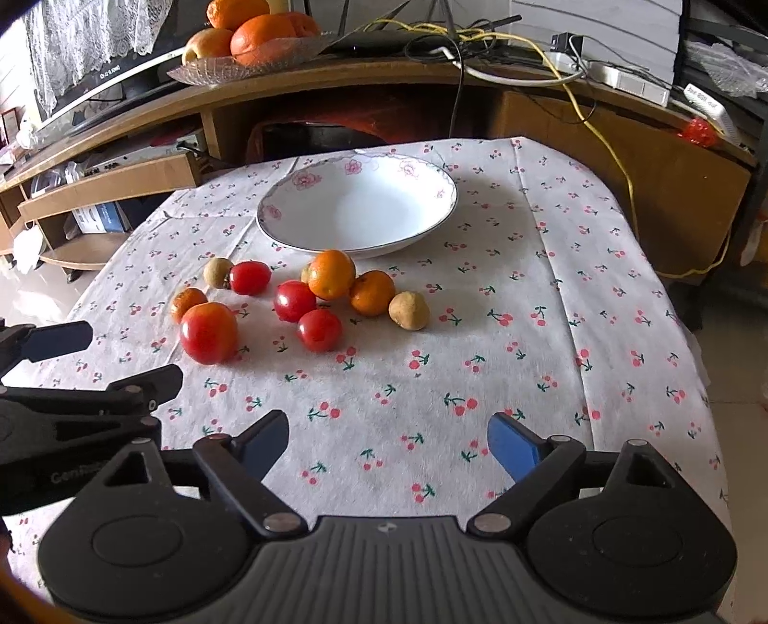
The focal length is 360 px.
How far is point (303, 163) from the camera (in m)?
0.430
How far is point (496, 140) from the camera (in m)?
0.383
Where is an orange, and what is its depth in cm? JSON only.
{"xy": [372, 293], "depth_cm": 23.7}
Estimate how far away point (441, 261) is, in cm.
28.7
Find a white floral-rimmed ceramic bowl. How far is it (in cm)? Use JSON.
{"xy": [366, 207], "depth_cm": 33.9}
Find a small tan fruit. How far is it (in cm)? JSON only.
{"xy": [409, 310], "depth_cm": 22.8}
